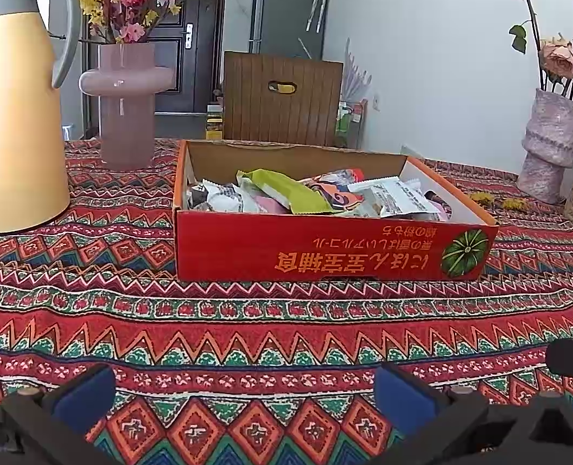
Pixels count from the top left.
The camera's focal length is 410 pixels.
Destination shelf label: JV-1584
Pick the farther one: point (488, 27) or the tall yellow thermos near (10, 101). -> point (488, 27)
Judging from the image, how far is point (313, 167) from the tall yellow thermos near (10, 101) (meters)? A rough figure will do. -> approximately 0.39m
Estimate, in the real 3D scene, the distance from point (12, 28) to point (38, 130). In meters, please. A rough figure will do. -> approximately 0.12m
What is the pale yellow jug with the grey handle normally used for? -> Keeping drinks hot or cold
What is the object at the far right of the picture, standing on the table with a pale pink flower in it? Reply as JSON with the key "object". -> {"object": "vase"}
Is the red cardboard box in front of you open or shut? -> Open
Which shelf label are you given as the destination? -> JV-1584
